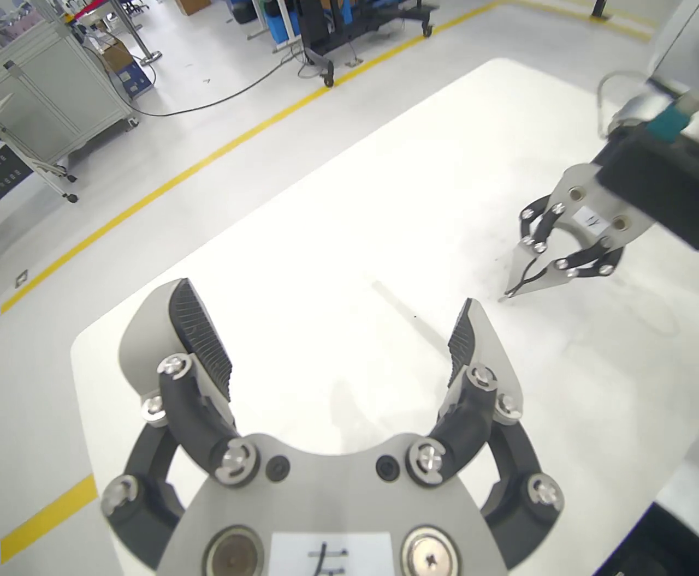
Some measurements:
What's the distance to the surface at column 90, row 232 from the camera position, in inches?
Maybe 69.1 in.
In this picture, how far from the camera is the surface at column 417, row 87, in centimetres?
Depth: 163.7 cm.
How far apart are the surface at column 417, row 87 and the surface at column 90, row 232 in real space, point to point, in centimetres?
Approximately 244.8 cm.
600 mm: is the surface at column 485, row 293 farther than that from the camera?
no
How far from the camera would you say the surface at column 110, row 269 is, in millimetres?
Close to 1541 mm.
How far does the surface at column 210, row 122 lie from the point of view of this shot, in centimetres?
Somewhere near 203.4 cm.
